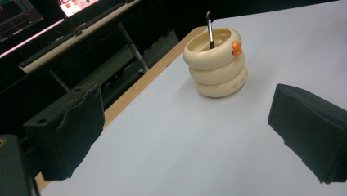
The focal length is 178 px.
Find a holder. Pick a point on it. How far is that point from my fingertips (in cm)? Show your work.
Where the fingertips would meet: pixel (189, 101), depth ≈ 11.2 cm
Holder: pixel (216, 62), depth ≈ 28.3 cm
Ahead = object depth - fingertip depth = 28.3 - 11.2 = 17.1 cm
Right of the fingertips ≈ 5.9 cm
Down from the fingertips ≈ -5.9 cm
Distance = sqrt(ahead^2 + right^2 + down^2) = sqrt(17.1^2 + 5.9^2 + (-5.9)^2) = 19.0 cm
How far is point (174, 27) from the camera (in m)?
1.632
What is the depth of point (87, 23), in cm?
142.9
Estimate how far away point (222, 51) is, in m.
0.276
